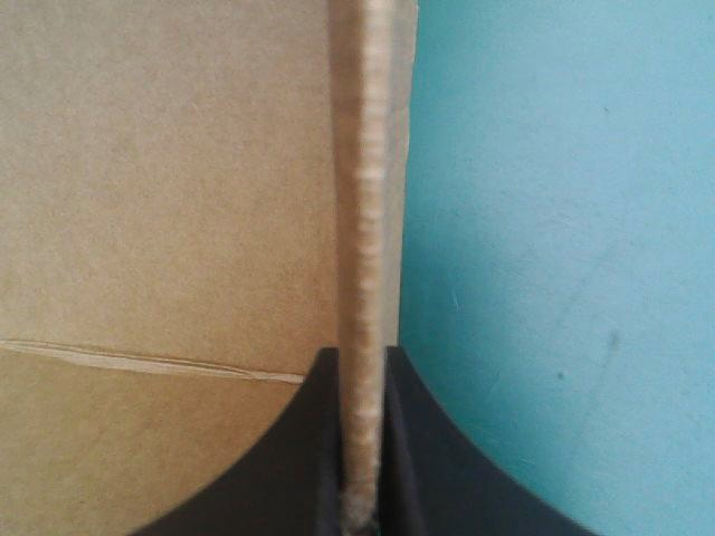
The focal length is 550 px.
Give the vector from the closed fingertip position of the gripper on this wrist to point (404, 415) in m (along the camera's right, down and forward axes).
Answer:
(0.006, -0.004, -0.033)

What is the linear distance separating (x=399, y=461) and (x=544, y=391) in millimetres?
283

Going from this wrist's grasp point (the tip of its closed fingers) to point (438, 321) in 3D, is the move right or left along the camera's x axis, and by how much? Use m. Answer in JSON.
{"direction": "right", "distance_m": 0.052}

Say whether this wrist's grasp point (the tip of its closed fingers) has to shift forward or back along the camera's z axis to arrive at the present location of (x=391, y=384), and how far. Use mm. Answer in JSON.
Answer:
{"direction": "back", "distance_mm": 24}

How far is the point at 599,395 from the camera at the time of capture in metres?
0.33

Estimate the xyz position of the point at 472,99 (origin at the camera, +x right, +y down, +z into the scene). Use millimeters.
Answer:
(80, -99, 384)

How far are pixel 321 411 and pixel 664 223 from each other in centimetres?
31.4

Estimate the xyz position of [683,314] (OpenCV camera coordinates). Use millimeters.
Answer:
(189, 42, 323)

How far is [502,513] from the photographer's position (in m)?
0.06

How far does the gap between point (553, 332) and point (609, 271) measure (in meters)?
0.05

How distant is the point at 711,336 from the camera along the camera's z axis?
1.038 ft

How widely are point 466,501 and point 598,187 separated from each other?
32.3 centimetres

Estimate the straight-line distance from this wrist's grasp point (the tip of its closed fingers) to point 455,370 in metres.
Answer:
0.24

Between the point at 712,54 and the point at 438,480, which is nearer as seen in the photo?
the point at 438,480

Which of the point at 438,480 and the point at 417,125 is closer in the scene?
the point at 438,480

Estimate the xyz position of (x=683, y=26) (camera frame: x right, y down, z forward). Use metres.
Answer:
(0.209, -0.138, 0.356)

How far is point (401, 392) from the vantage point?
3.81 inches

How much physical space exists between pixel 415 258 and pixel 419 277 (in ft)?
0.04

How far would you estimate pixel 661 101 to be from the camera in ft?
1.15

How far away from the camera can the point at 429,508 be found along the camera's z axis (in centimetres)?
6.4

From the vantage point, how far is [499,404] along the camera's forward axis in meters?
0.34

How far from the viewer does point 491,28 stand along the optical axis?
39.0 cm

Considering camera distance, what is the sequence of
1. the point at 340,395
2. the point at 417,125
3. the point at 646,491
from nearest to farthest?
the point at 340,395
the point at 646,491
the point at 417,125

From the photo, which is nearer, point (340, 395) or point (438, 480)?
point (438, 480)

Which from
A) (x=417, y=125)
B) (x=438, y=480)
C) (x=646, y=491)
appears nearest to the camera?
(x=438, y=480)

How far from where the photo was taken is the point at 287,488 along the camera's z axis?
0.07 m
